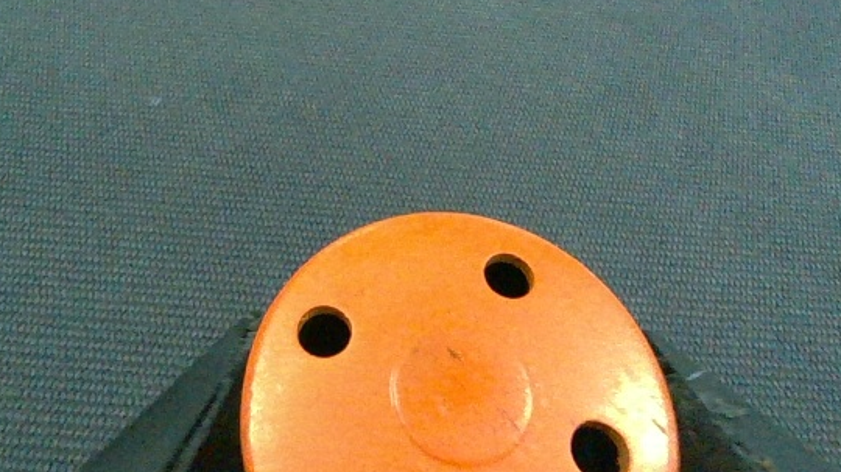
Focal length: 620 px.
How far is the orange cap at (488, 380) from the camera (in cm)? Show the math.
True size: about 5.0 cm
Opposite edges: (245, 380), (664, 380)
Size in pixels = 664 - 245 = 419 px
Distance = focal length * true size / size in pixels = 620 * 5.0 / 419 = 7.4 cm
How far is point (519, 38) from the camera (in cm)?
20.9
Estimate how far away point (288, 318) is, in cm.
7.6
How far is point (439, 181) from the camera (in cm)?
16.8
